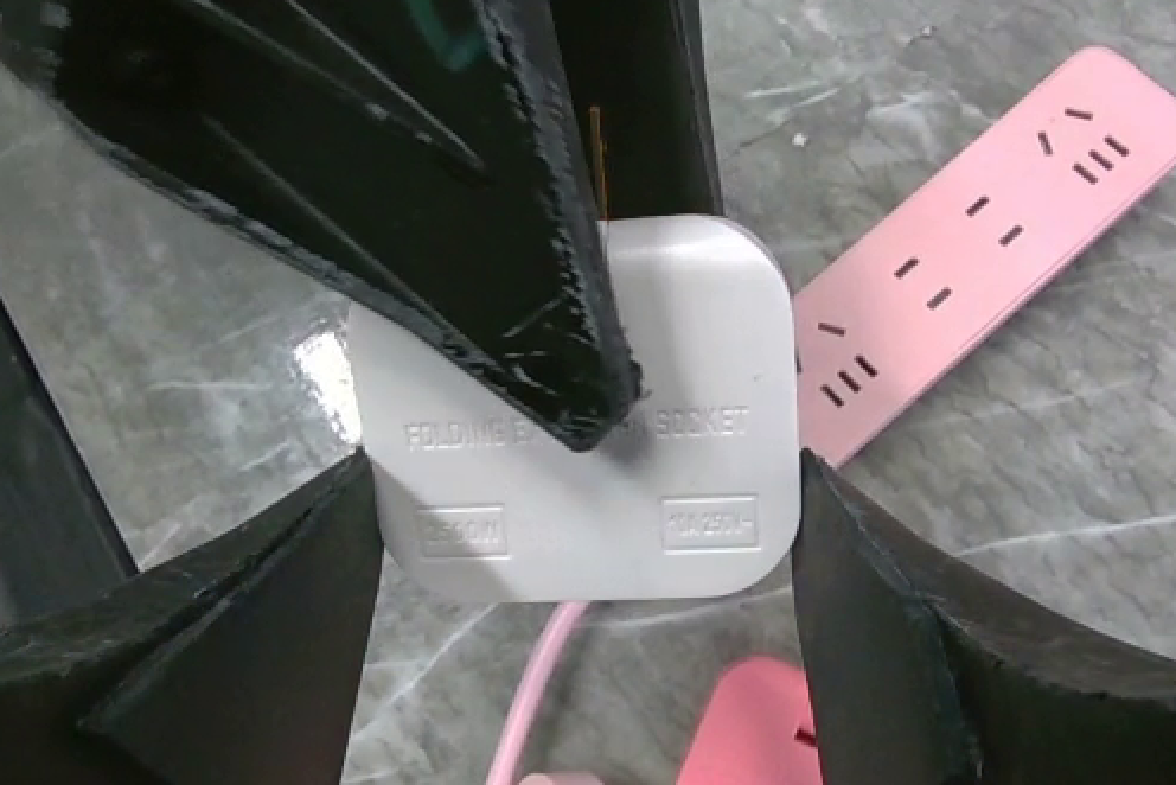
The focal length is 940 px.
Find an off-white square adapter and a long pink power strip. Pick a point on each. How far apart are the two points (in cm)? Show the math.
Off-white square adapter: pixel (681, 508), depth: about 13.6 cm
Long pink power strip: pixel (940, 273), depth: about 26.6 cm
Difference across the image: about 9.5 cm
Depth difference = 26.6 - 13.6 = 13.0 cm
Distance = sqrt(difference across the image^2 + depth difference^2) = sqrt(9.5^2 + 13.0^2) = 16.1 cm
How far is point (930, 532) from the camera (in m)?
0.28
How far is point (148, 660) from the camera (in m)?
0.08
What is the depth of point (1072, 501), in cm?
28.0
